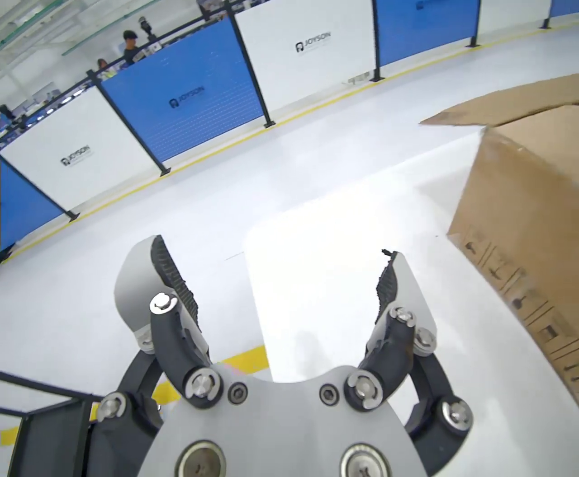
Distance of the surface at [453, 75] from camera < 1.1 m?
(1) Yes (2) No
=> (2) No
Give me the range from the camera to the surface at [99, 362].
(1) 0.82 m (2) 1.22 m
=> (2) 1.22 m
depth from camera for the surface at [72, 174]
(1) 0.65 m (2) 2.40 m (3) 1.25 m (4) 0.34 m
=> (2) 2.40 m
